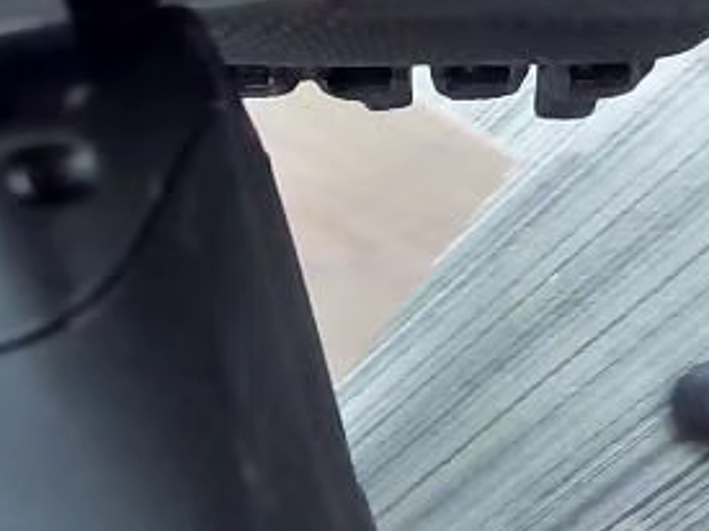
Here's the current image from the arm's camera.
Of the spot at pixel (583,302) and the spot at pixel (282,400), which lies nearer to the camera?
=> spot at pixel (282,400)
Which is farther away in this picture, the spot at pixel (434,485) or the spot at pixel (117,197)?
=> spot at pixel (434,485)
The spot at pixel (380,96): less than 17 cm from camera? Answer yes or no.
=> yes
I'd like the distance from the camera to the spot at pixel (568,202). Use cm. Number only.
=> 64.6
